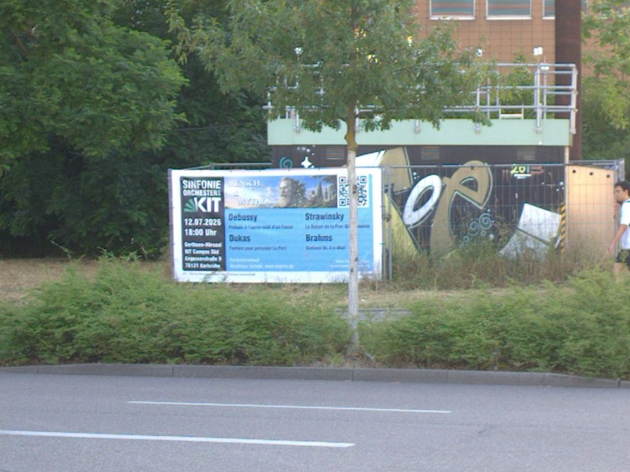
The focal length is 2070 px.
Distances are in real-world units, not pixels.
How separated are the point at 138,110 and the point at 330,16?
1341 centimetres

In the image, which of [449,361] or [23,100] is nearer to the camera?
[449,361]

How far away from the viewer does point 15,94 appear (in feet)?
111

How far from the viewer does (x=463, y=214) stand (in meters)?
32.4

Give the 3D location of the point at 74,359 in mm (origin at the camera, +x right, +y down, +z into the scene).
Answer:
(-2650, 1349, 22908)

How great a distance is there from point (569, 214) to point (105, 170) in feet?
36.5

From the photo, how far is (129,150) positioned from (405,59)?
1928 centimetres

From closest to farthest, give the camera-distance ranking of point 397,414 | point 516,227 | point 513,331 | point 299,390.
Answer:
point 397,414
point 299,390
point 513,331
point 516,227

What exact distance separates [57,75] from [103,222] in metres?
6.66

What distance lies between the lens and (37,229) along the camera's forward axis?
41695 millimetres

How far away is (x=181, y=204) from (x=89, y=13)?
707cm

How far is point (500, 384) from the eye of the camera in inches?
822

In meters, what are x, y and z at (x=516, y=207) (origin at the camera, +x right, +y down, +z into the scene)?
(3.14, -0.44, 32.30)

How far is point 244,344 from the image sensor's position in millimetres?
22213

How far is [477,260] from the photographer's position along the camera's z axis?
103 ft

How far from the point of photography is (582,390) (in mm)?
20180

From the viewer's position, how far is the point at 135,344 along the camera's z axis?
2240cm

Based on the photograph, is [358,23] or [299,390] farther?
[358,23]

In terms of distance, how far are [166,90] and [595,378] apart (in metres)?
15.5

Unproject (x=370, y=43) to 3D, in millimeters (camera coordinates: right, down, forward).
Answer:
(574, -1961, 21288)

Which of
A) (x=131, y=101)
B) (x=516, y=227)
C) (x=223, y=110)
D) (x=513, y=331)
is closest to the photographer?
(x=513, y=331)

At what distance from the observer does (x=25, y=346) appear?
23.0m

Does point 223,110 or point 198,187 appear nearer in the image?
point 198,187
